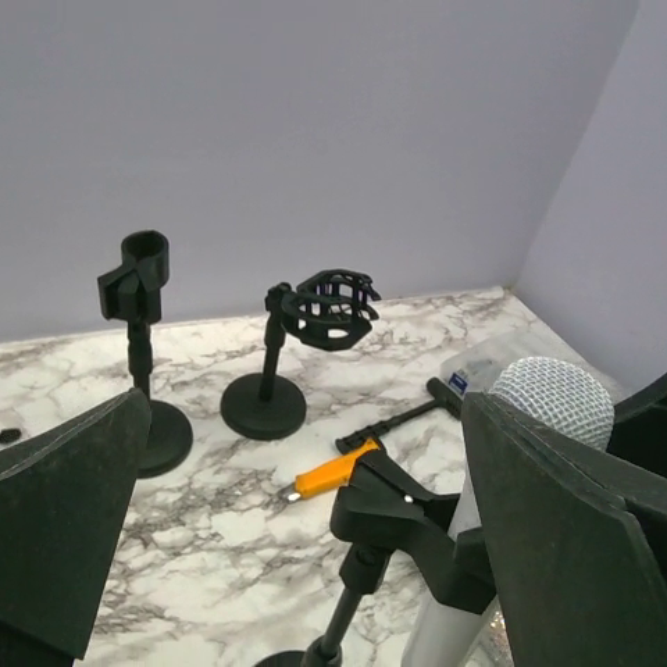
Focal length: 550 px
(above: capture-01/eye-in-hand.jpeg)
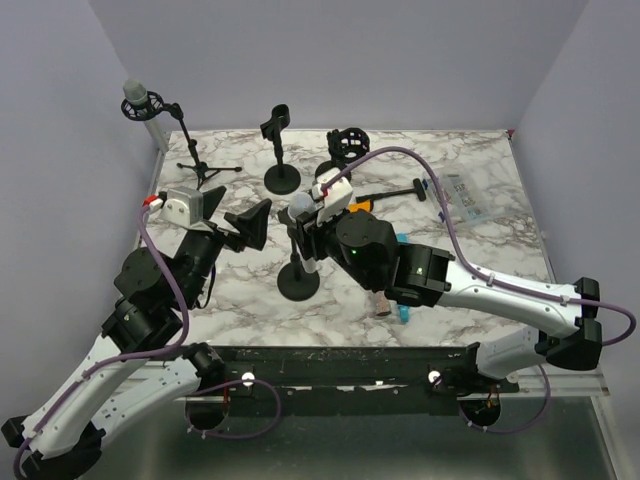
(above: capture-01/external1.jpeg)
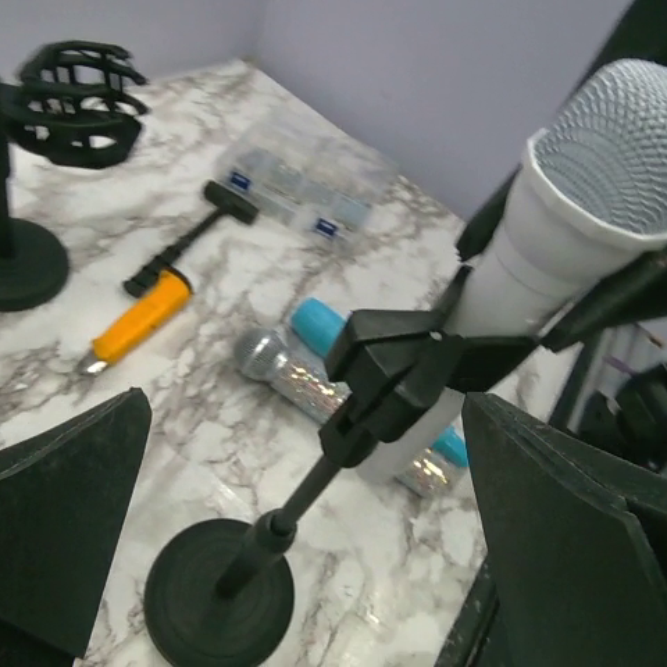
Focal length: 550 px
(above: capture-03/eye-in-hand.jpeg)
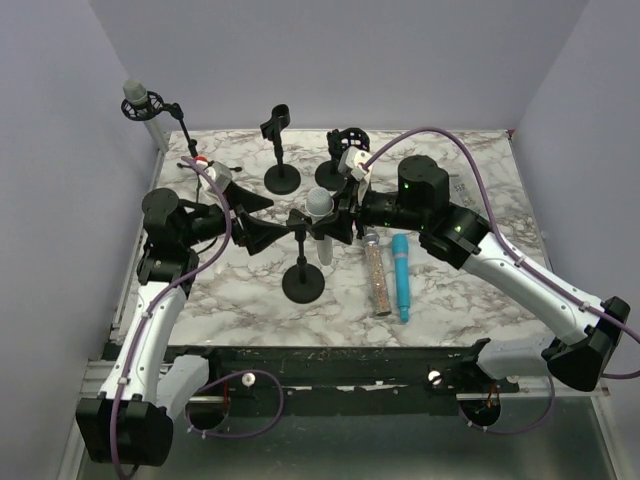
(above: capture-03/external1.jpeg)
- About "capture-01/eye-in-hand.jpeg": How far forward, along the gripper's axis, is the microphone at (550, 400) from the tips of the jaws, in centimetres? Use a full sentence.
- Along the gripper's pointing direction, the microphone at (550, 400) lies ahead of the fingertips by 2.0 cm.
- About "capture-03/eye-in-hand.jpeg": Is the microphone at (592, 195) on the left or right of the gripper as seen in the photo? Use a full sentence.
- The side of the gripper that the microphone at (592, 195) is on is the right.
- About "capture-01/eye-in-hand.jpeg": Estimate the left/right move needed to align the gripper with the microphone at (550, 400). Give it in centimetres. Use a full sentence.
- The off-center distance of the microphone at (550, 400) from the gripper centerline is 8.0 cm right.
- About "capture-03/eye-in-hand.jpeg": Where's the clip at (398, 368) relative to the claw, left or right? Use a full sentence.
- Relative to the end effector, the clip at (398, 368) falls on the right.
